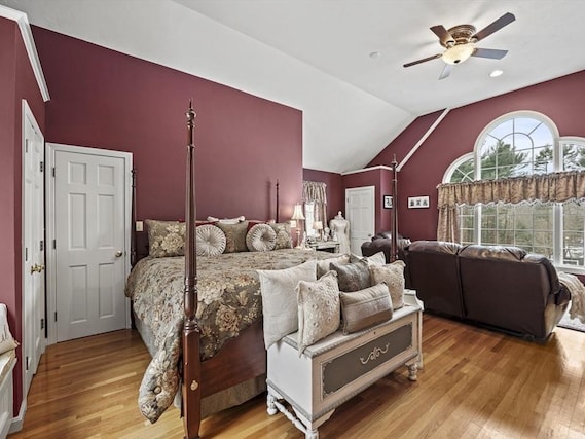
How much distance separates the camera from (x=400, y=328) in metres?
2.02

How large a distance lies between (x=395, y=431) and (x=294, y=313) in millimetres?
890

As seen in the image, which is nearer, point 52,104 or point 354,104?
point 52,104

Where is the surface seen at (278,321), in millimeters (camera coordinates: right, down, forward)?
(-82, 620, 1735)

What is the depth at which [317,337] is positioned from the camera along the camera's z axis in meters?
1.60

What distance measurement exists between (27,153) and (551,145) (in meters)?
6.61

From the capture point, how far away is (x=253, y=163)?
14.6ft

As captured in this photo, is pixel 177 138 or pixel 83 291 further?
pixel 177 138

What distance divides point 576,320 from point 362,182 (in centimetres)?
454

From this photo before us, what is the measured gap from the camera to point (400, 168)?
6.56 m

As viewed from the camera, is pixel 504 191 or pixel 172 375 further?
pixel 504 191

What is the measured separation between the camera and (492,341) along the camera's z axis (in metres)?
2.73

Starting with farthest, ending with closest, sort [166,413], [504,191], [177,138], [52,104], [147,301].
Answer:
[504,191], [177,138], [52,104], [147,301], [166,413]

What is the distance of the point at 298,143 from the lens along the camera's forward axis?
5.01 metres

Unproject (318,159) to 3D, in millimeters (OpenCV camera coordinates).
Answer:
(606, -1363, 6438)

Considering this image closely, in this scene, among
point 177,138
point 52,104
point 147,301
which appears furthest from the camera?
point 177,138

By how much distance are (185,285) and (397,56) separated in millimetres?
3969

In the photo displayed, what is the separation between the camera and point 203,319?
166 centimetres

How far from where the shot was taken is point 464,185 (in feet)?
17.6

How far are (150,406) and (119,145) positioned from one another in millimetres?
2877

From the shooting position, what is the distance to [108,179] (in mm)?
3248

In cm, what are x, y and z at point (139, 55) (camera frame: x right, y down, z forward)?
(-180, -195, 344)

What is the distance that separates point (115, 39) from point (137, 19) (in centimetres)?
38
